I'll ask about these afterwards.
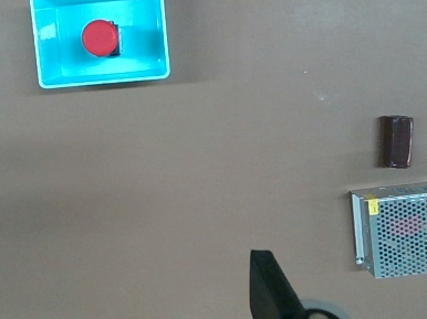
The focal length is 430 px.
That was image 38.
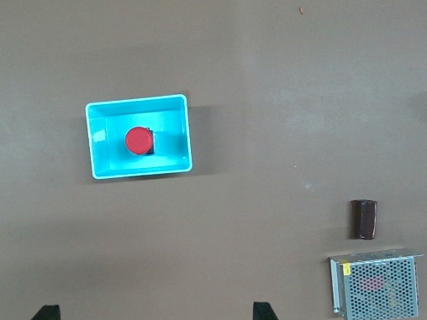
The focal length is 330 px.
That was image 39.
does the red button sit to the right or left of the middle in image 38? Left
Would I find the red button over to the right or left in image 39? Left
